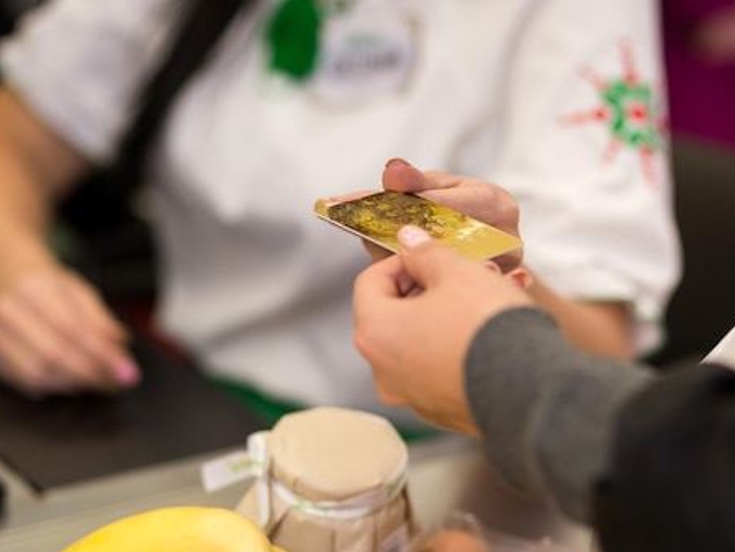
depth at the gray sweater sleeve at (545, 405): 32 inches
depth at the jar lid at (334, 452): 41 inches
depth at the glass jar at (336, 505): 40 inches
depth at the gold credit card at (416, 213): 38 inches
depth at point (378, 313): 35 inches
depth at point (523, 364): 33 inches
